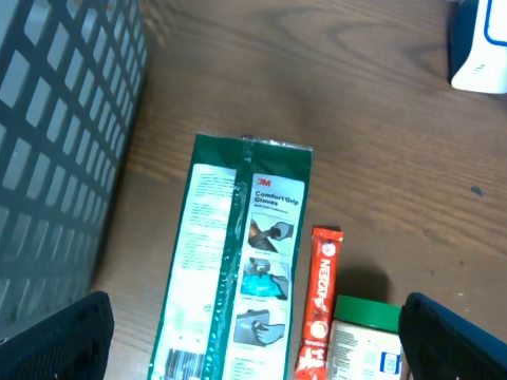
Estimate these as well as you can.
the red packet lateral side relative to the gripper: right
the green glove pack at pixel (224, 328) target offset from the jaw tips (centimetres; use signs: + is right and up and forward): [-2.9, -20.4, 17.6]
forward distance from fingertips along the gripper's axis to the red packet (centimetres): 24.6
